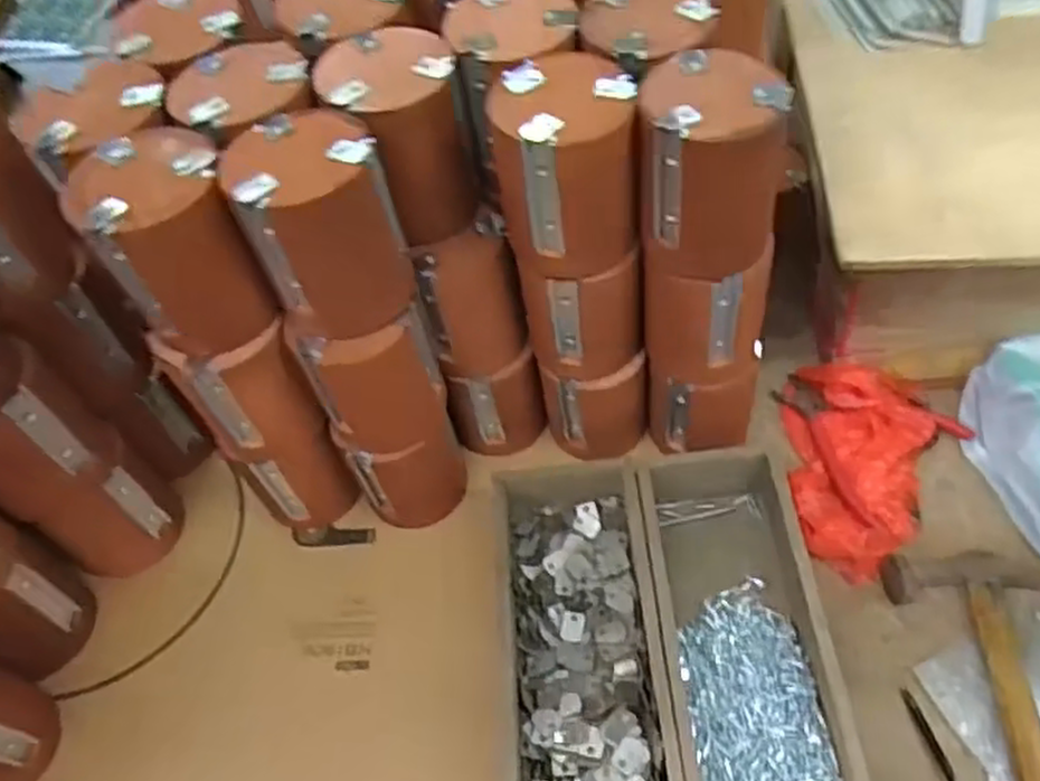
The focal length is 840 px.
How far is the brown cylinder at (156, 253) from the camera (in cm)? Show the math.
Edge pixels: (131, 133), (220, 352)
True size ≈ 13.3 cm
Apparent size = √((220 − 131)² + (352 − 133)²) = 236 px
Depth = focal length × true size / apparent size = 840 × 13.3 / 236 = 47.3 cm
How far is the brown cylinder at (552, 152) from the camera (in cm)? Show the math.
Edge pixels: (562, 53), (560, 278)
True size ≈ 13.0 cm
Apparent size = √((562 − 560)² + (278 − 53)²) = 225 px
Depth = focal length × true size / apparent size = 840 × 13.0 / 225 = 48.5 cm
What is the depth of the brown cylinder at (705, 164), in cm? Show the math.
Edge pixels: (714, 48), (714, 279)
True size ≈ 13.1 cm
Apparent size = 279 − 48 = 231 px
Depth = focal length × true size / apparent size = 840 × 13.1 / 231 = 47.6 cm
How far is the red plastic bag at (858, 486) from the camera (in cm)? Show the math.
Edge pixels: (855, 363), (855, 584)
True size ≈ 16.9 cm
Apparent size = 584 − 363 = 221 px
Depth = focal length × true size / apparent size = 840 × 16.9 / 221 = 64.2 cm
